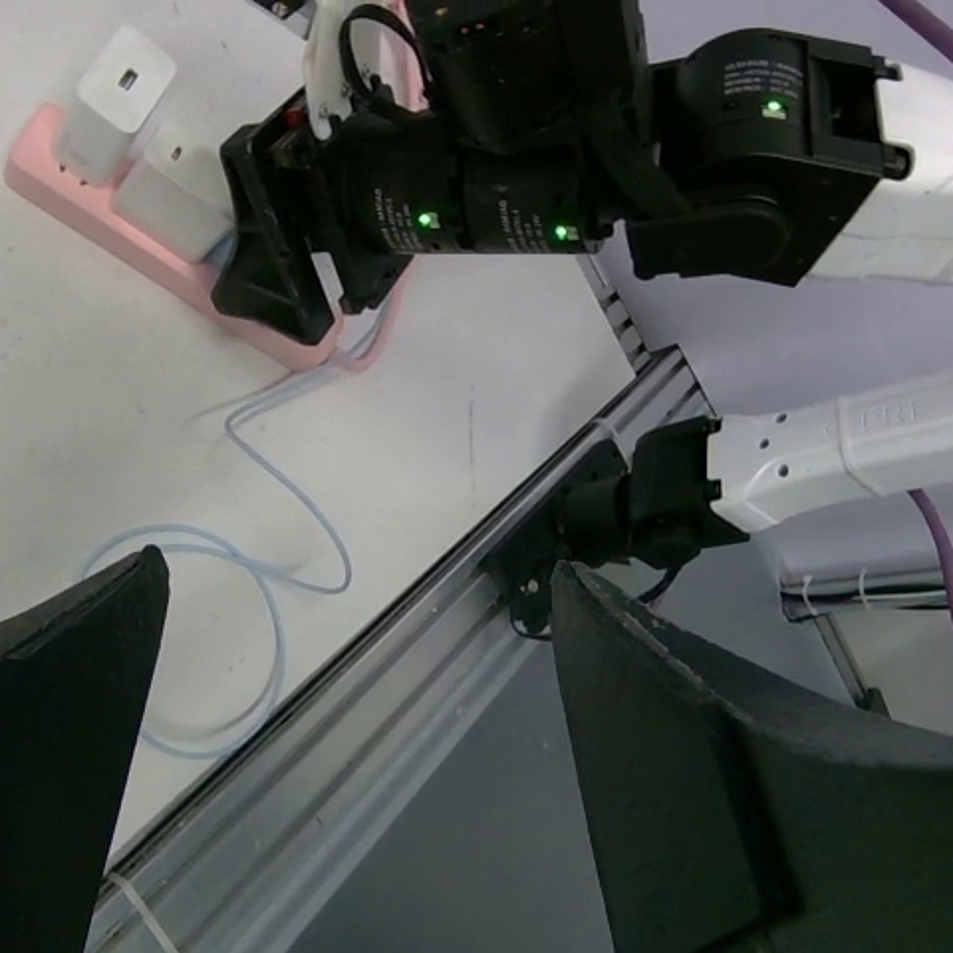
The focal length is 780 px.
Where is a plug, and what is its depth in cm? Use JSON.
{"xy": [120, 90], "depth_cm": 37.1}
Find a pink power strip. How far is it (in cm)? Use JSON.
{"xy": [84, 207], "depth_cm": 40.8}
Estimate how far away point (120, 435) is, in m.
0.418
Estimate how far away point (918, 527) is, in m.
0.735
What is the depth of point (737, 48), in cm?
26.2
